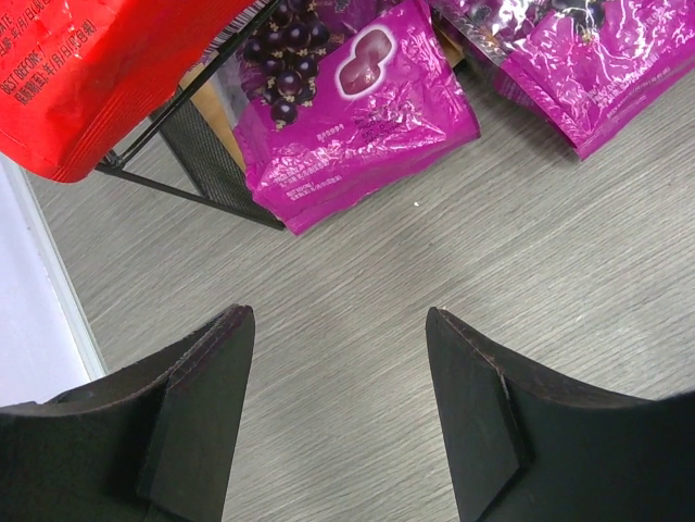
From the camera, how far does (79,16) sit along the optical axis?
0.349 feet

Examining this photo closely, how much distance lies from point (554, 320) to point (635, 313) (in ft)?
0.145

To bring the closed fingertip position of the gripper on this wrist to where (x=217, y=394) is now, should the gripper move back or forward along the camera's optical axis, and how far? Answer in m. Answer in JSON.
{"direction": "back", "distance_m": 0.042}

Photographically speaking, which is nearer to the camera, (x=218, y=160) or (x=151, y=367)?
(x=151, y=367)

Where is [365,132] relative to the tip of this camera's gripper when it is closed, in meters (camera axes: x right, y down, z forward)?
(0.012, -0.089, 0.081)

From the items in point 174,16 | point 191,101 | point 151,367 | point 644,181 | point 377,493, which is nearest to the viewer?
point 151,367

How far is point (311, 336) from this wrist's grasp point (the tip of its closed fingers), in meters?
0.164

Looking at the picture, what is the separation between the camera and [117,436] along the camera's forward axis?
6.1 centimetres

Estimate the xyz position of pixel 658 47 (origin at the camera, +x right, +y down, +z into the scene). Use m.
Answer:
(0.151, -0.105, 0.206)

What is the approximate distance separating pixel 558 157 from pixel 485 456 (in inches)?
9.04

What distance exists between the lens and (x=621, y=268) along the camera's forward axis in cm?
25.0

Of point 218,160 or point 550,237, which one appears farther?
point 218,160

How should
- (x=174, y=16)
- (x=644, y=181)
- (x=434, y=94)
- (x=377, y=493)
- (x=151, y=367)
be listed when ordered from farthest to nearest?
(x=377, y=493) → (x=644, y=181) → (x=434, y=94) → (x=174, y=16) → (x=151, y=367)

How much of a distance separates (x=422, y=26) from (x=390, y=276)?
15.1 cm

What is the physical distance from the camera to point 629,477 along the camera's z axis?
0.050 metres

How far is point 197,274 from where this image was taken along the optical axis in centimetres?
34.0

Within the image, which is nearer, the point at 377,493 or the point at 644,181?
the point at 644,181

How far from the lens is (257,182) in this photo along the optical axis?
240 millimetres

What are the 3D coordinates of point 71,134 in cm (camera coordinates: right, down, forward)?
(-8.3, -3.8, 12.5)

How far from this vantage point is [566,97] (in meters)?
0.217

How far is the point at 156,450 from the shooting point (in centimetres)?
7.3

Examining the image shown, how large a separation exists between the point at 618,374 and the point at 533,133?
155 mm

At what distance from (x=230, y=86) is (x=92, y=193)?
8.39 inches

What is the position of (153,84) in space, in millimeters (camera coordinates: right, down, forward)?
(-61, -56, 132)

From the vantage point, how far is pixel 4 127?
0.119 meters

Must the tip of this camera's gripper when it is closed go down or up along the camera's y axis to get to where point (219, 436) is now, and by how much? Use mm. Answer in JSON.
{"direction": "down", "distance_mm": 27}

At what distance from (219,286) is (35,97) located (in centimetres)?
22.8
